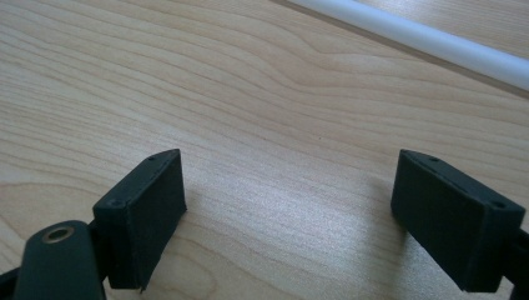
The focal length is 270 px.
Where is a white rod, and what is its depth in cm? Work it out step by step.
Position in the image: (489, 61)
Edges: (407, 45), (415, 23)
Span in the image = sqrt((415 - 407)^2 + (45 - 23)^2) = 23 px
True span ≈ 1.2 cm
Depth = focal length * true span / span in the image = 270 * 1.2 / 23 = 14.1 cm
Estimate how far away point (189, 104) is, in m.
0.13
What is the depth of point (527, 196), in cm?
10.4
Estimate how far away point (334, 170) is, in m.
0.11
